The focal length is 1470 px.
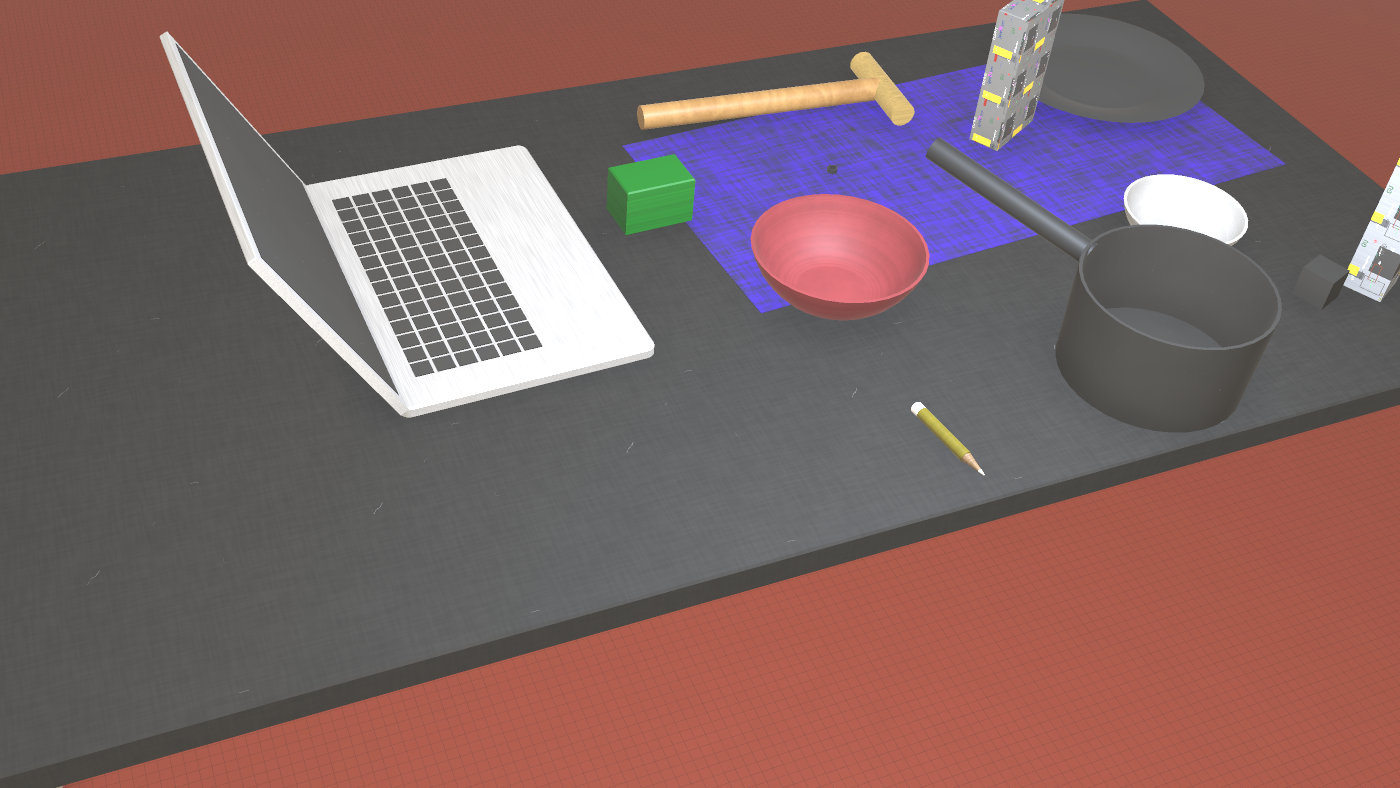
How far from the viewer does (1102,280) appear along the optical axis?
1.332 metres

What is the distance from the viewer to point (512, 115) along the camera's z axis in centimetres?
153.4

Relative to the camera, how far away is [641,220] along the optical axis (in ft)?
4.560

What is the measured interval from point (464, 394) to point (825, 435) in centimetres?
29.8

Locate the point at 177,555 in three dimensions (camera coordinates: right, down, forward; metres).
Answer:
(-0.380, 0.118, 1.072)

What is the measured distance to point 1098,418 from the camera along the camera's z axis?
125.5 cm

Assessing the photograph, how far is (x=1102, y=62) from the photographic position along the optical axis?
1.699 m

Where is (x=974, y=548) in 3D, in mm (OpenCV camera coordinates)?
(372, 210, 1998)

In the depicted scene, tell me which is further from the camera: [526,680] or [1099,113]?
[526,680]

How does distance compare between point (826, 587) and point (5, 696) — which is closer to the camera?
point (5, 696)

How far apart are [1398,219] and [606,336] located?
0.736m

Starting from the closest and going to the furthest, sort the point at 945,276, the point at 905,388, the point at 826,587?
the point at 905,388 → the point at 945,276 → the point at 826,587

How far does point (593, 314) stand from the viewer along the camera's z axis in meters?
1.288

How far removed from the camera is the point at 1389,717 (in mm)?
1840

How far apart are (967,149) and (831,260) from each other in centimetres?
26.6

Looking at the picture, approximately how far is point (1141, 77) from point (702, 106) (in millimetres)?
527

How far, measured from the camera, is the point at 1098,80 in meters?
1.668
